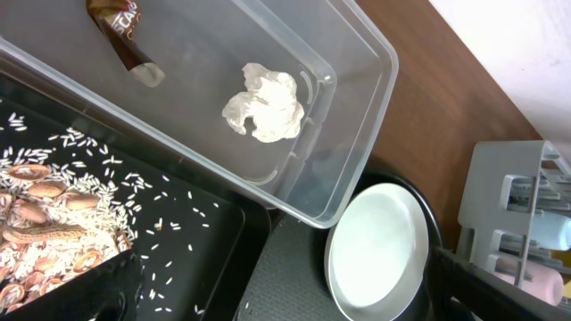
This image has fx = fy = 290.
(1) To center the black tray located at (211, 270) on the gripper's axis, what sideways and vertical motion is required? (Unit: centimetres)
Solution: Left: 7.4 centimetres, down: 15.1 centimetres
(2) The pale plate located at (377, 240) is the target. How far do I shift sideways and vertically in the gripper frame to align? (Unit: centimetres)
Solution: Right: 12.8 centimetres, down: 20.4 centimetres
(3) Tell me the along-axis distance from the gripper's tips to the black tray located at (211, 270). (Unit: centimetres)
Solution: 13.8 centimetres
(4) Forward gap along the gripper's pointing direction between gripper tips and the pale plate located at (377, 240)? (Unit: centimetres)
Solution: 24.3 centimetres
